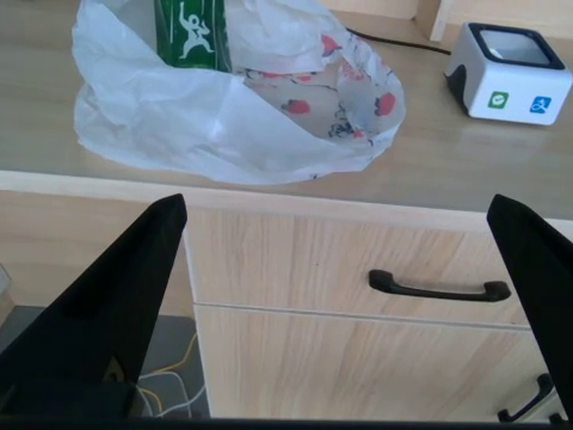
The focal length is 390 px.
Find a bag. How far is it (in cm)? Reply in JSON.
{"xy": [238, 129], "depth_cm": 22.6}
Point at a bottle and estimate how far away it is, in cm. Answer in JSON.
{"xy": [190, 22], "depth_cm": 31.9}
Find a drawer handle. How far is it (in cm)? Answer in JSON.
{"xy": [496, 293], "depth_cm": 34.6}
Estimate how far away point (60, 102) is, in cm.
34.6
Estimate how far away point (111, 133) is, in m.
0.291
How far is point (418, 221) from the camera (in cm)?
29.7
